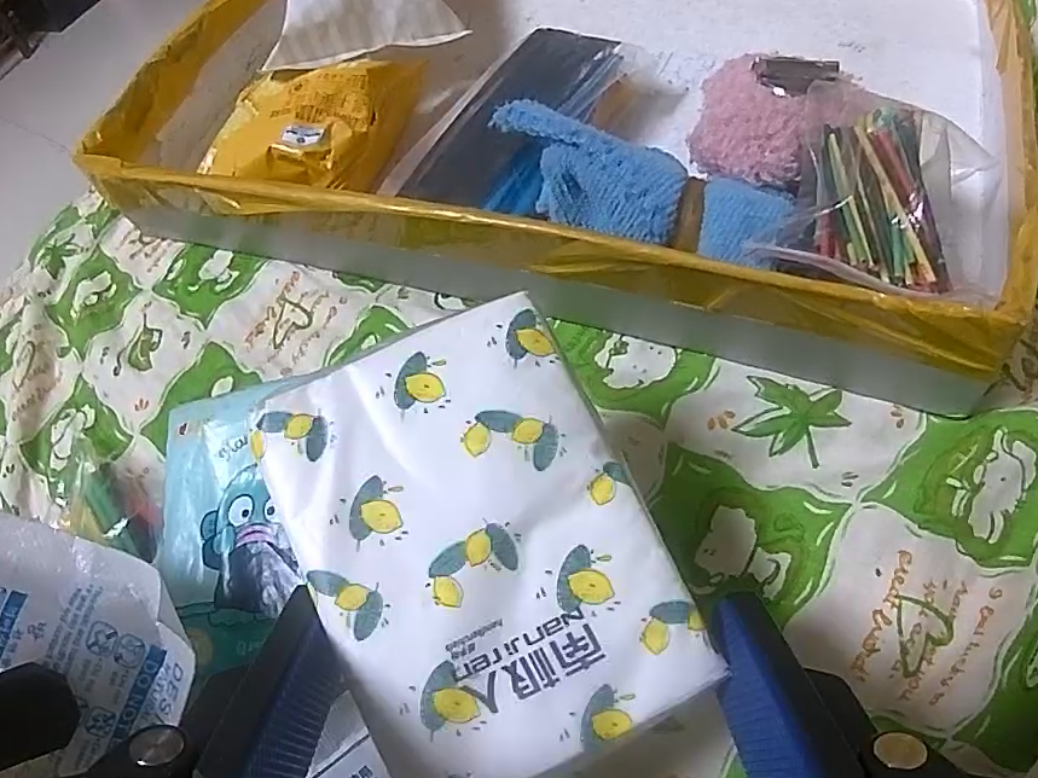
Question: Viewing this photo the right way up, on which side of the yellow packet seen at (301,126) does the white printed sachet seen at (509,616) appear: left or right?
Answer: right

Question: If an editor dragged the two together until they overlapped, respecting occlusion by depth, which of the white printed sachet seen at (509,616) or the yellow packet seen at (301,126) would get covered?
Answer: the yellow packet

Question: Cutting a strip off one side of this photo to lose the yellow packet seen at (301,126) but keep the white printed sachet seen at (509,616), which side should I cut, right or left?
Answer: left

